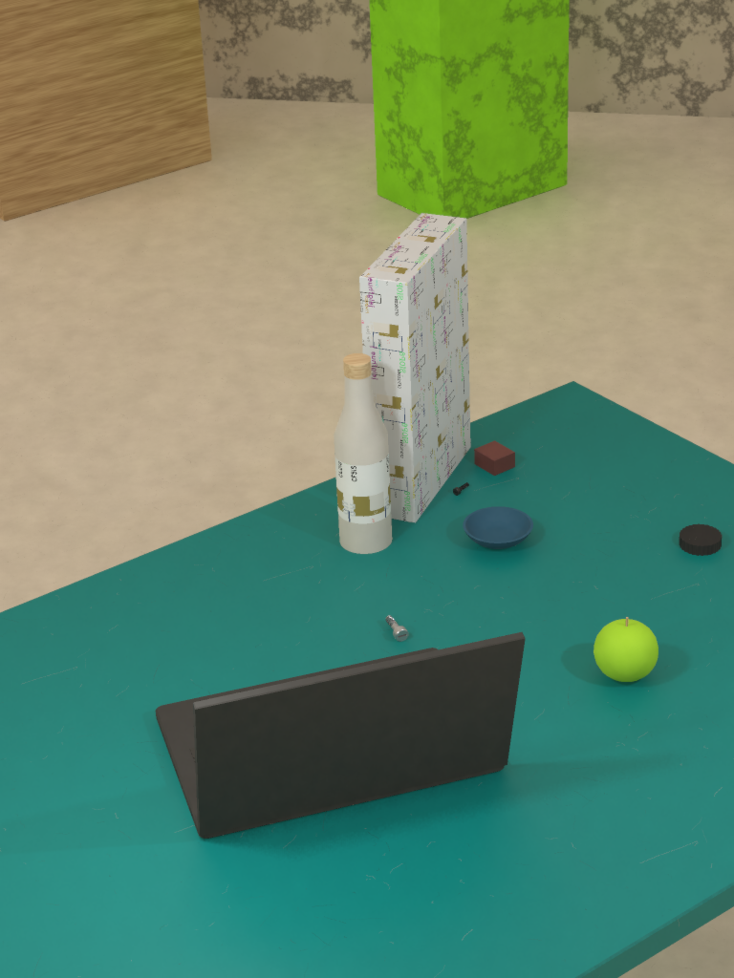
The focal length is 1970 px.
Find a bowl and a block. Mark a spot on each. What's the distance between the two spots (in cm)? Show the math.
Bowl: pixel (498, 526), depth ≈ 225.9 cm
Block: pixel (494, 457), depth ≈ 235.9 cm
Difference across the image ≈ 8.1 cm
Depth difference = 235.9 - 225.9 = 10.0 cm
Distance = sqrt(difference across the image^2 + depth difference^2) = sqrt(8.1^2 + 10.0^2) = 12.9 cm
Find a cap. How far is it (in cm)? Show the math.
Position in the image: (700, 540)
Opposite edges: (680, 540), (721, 540)
Size in the image = 721 - 680 = 41 px
Actual size ≈ 4.6 cm
Depth = focal length * actual size / size in the image = 1970 * 4.6 / 41 = 221.0 cm
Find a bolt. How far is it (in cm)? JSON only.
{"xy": [398, 629], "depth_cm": 207.0}
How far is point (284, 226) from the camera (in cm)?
479.3
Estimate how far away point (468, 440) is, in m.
2.418
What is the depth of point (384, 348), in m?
2.179
